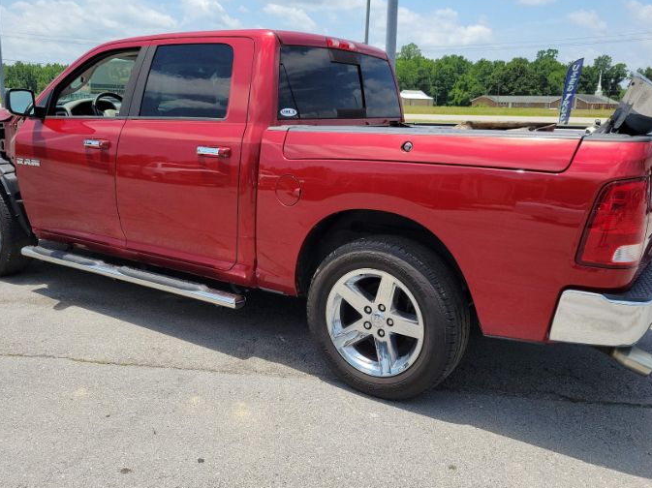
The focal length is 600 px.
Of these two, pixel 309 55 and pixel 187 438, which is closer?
pixel 187 438

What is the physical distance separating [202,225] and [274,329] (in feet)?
3.22

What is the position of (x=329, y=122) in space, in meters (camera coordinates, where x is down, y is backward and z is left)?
(-0.79, -3.87, -0.02)

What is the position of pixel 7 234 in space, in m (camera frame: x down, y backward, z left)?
(-0.08, -4.89, 2.68)

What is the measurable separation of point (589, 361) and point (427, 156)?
193 cm

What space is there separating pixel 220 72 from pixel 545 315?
234 centimetres

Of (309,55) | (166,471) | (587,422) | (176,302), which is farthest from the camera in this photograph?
(176,302)

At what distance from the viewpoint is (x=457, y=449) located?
283 cm

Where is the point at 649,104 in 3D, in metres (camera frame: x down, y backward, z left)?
(-0.62, -2.69, -1.43)

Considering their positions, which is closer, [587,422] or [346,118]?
[587,422]

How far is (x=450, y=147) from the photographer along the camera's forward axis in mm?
2811

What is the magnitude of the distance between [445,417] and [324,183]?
1362 millimetres

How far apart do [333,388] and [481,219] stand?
4.24ft

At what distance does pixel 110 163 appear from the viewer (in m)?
4.01

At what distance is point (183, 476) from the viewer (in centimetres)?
253

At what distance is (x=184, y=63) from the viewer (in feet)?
12.6

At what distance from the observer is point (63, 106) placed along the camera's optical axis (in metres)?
4.66

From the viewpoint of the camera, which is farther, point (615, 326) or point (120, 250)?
point (120, 250)

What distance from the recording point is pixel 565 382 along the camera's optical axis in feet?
11.6

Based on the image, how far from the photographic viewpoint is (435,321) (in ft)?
9.66

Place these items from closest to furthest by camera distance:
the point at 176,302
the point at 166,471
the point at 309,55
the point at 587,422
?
the point at 166,471 < the point at 587,422 < the point at 309,55 < the point at 176,302

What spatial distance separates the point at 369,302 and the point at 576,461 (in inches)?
46.9

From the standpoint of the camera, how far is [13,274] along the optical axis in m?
5.15
